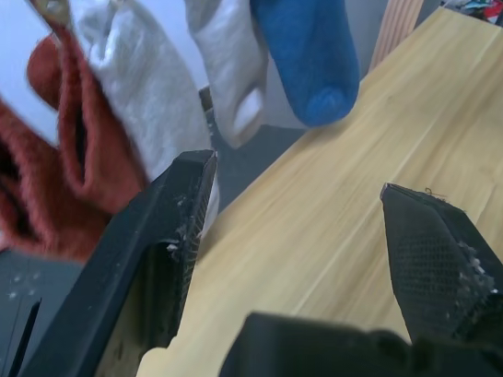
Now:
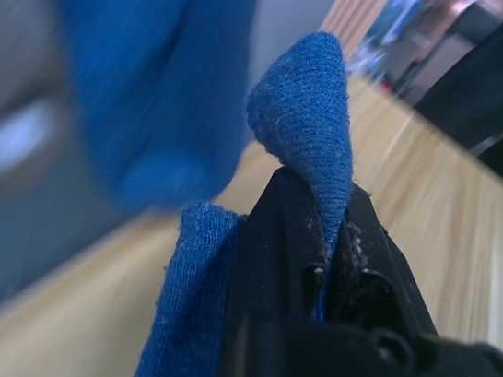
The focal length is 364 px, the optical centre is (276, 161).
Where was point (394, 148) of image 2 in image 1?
[481, 61]
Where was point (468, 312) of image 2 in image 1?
out of view
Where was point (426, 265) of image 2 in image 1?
out of view
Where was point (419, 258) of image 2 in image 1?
out of view
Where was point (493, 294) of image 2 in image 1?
out of view
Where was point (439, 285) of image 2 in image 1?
out of view
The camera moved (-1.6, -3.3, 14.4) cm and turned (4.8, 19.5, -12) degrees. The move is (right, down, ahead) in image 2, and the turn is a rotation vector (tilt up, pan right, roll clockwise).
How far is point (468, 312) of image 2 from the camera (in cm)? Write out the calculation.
Match in image 1: out of view, so can't triangulate
Depth ≈ 26.0 cm
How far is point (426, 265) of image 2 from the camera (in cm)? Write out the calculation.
Match in image 1: out of view, so can't triangulate
Depth ≈ 28.2 cm
